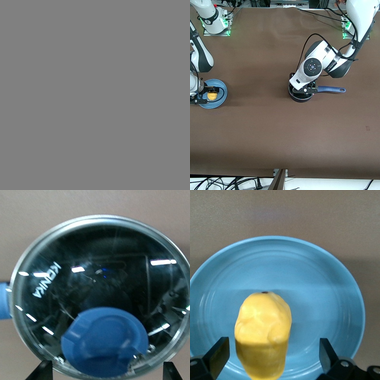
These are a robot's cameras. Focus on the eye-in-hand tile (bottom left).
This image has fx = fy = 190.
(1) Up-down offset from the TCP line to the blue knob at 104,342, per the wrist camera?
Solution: Up by 35 millimetres.
